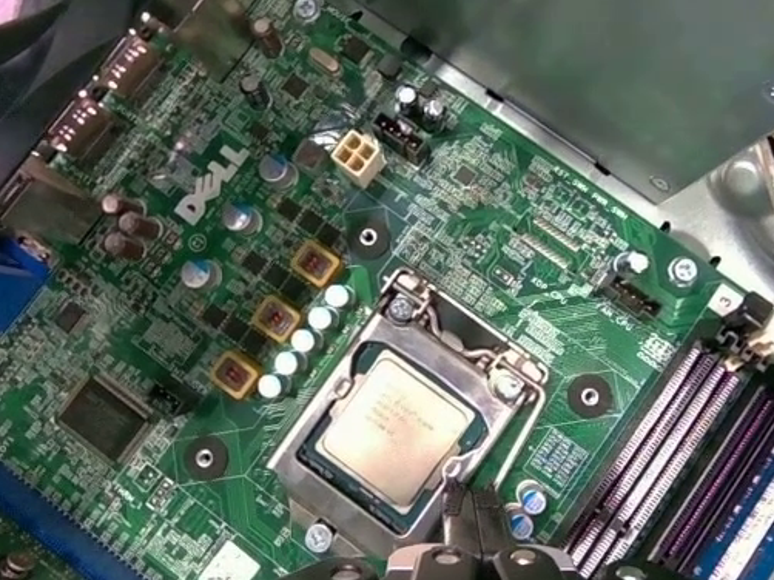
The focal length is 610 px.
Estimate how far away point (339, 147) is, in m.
0.165
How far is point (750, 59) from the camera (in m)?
0.105
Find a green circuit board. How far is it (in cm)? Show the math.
Position in the image: (497, 222)
Edges: (148, 579), (476, 104)
Size in the image = √((476 - 148)² + (579 - 104)²) = 577 px
True size ≈ 16.0 cm
Depth = focal length × true size / size in the image = 610 × 16.0 / 577 = 16.9 cm
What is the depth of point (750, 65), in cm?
10.6
